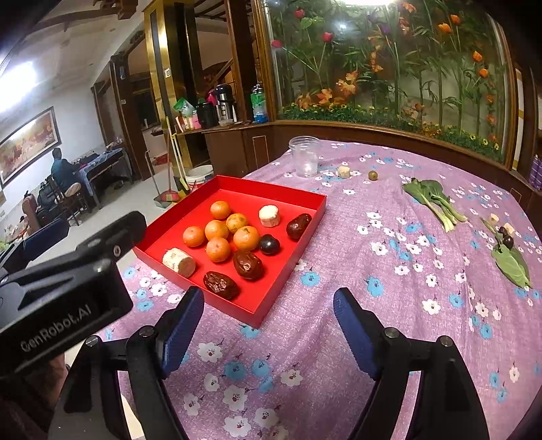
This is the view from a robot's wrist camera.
Question: How much distance separates the camera from the spot at (264, 114)?
[1] 0.8 meters
[2] 1.4 meters
[3] 3.8 meters
[4] 2.3 meters
Answer: 2

Question: How much distance separates the camera from the spot at (184, 148)?
[1] 1.9 meters
[2] 3.6 meters
Answer: 1

Question: How much distance separates the camera from the spot at (128, 148)?
[1] 2.8 meters
[2] 1.4 meters
Answer: 1

